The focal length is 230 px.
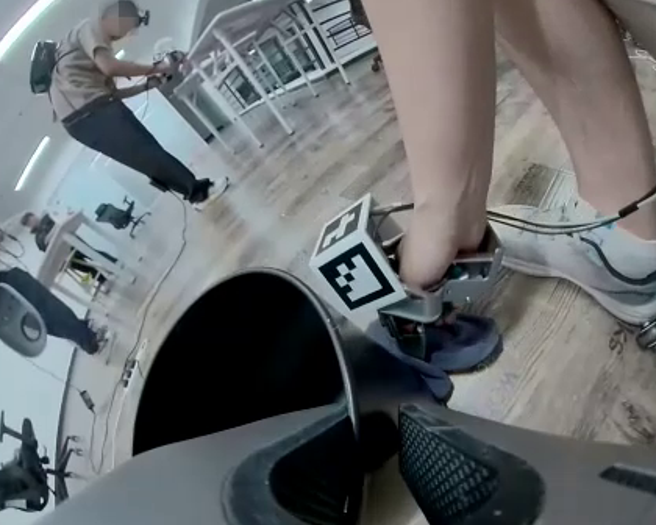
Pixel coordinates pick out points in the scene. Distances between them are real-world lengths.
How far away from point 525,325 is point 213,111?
5.14 m

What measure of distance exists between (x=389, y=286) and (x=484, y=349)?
0.17m

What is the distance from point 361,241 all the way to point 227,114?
479.8 cm

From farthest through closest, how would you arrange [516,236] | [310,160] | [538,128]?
[310,160] → [538,128] → [516,236]

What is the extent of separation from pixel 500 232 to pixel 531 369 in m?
0.20

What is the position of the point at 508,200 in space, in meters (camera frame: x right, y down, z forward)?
(0.329, -0.127, 0.357)

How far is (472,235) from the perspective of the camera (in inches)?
7.03

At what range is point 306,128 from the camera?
1291mm

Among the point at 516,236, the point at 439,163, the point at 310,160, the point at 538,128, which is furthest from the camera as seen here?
the point at 310,160

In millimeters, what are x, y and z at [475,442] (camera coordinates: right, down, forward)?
(49, 63, 57)

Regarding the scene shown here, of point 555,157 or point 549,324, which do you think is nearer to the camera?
point 549,324

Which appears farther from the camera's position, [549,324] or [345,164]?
[345,164]

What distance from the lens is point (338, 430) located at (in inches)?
3.44

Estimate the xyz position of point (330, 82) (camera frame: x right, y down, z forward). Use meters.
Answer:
(-0.045, -1.725, 2.027)

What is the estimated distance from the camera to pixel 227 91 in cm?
367.4

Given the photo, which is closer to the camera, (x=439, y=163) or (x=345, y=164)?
(x=439, y=163)

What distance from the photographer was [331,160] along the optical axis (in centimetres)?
84.4

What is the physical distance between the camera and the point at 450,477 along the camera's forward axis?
0.06 meters

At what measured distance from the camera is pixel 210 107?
12.490 ft

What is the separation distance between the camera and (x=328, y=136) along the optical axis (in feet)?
3.36

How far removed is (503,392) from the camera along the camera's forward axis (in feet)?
0.69

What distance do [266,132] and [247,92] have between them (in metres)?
2.67

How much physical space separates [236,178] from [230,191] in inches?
5.70
